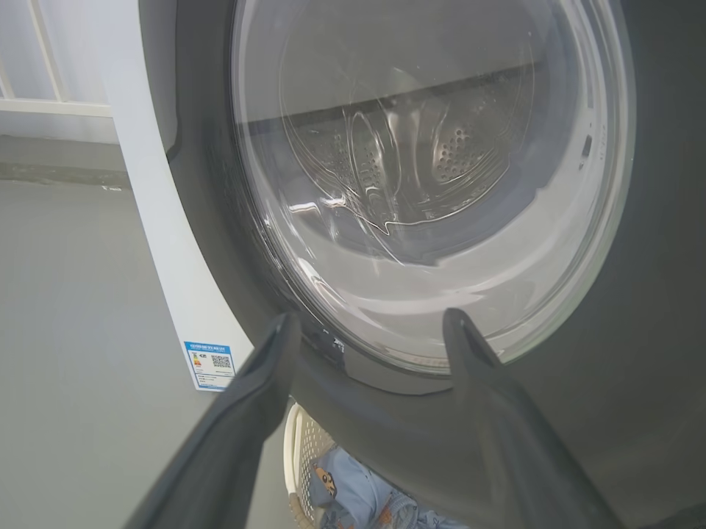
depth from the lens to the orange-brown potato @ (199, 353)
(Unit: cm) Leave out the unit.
Orange-brown potato not found
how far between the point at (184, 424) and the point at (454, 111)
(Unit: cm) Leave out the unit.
56.4
